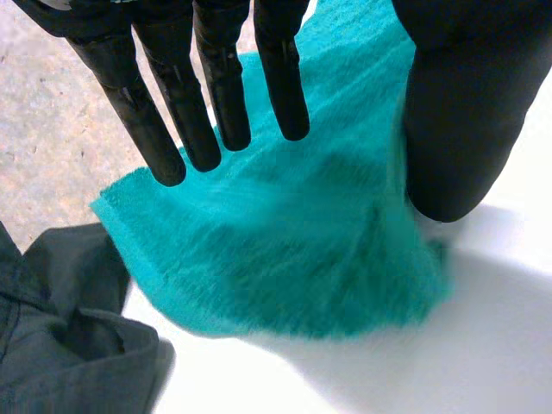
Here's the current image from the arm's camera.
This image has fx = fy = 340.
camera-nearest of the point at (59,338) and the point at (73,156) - the point at (59,338)
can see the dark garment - yes
